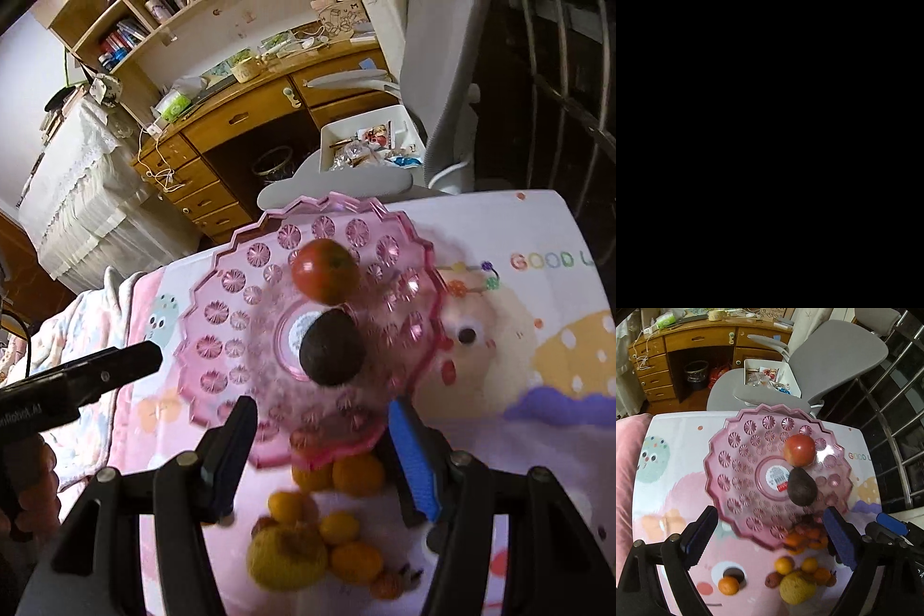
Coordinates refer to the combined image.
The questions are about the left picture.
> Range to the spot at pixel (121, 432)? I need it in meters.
0.585
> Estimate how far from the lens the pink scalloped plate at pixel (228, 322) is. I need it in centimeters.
33.5
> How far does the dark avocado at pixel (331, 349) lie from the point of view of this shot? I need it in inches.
9.6
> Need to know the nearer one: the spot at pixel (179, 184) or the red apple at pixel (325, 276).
red apple at pixel (325, 276)
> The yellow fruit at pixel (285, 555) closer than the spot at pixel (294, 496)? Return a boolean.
true
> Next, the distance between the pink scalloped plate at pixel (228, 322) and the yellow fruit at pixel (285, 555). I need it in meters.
0.255
